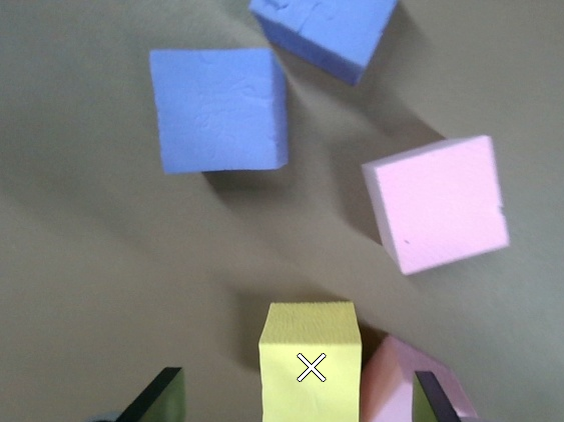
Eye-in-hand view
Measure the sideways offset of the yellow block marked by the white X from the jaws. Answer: 0.3 centimeters right
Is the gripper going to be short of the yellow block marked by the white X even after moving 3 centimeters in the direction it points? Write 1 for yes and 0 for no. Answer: 1
